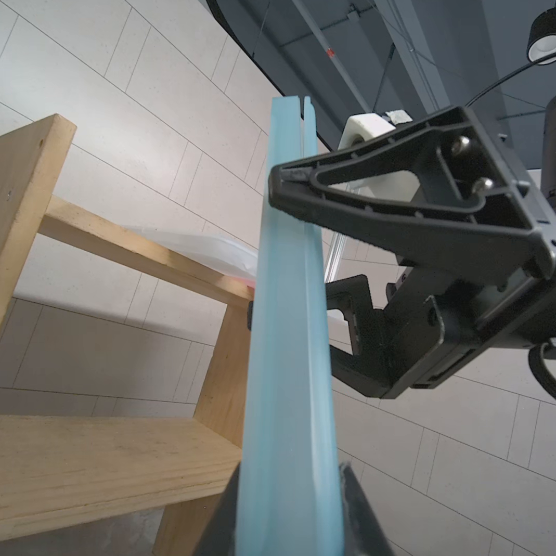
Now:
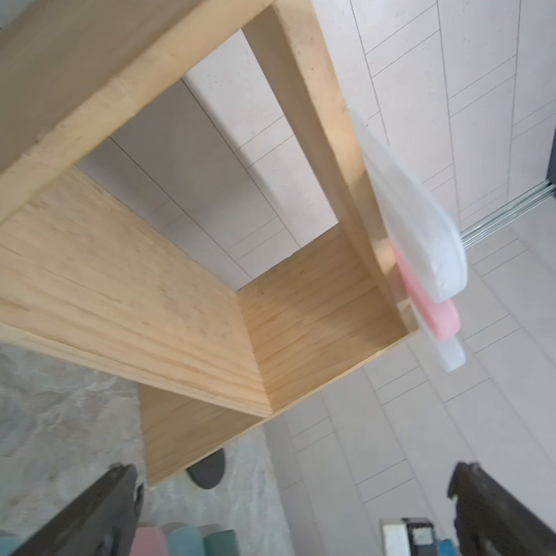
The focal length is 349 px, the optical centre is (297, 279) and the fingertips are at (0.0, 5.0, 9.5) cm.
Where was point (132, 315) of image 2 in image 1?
[100, 472]
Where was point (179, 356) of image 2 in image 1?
[158, 476]
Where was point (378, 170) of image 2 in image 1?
[175, 244]
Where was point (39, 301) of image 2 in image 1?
[15, 498]
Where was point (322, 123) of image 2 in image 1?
[126, 247]
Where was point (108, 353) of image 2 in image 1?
[92, 501]
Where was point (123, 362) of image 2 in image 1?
[107, 500]
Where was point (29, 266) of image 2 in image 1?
out of view
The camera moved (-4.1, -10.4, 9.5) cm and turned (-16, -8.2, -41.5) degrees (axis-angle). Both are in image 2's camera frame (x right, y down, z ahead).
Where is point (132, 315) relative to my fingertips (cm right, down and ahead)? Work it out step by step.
Match in image 1: (100, 472)
Lens distortion: small, but non-square pixels can throw off triangulation
Depth ≈ 30.5 cm
Right of the camera ≈ -14.4 cm
Down from the camera ≈ 2.9 cm
From the fingertips = (right, down, depth) - fingertips = (-14.4, 2.9, 30.5) - (0.0, 5.0, 9.5) = (-14.4, -2.1, 21.0) cm
Between the fingers? no
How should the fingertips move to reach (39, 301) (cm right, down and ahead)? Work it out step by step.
Match in image 1: (15, 498)
Lens distortion: small, but non-square pixels can throw off triangulation
Depth ≈ 22.6 cm
Right of the camera = (x - centre x) × depth / focal length = (39 - 297) × 22.6 / 349 = -16.7 cm
Down from the camera = (y - centre y) × depth / focal length = (301 - 279) × 22.6 / 349 = 1.4 cm
From the fingertips = (right, down, depth) - fingertips = (-16.7, 1.4, 22.6) - (0.0, 5.0, 9.5) = (-16.7, -3.6, 13.1) cm
Between the fingers? no
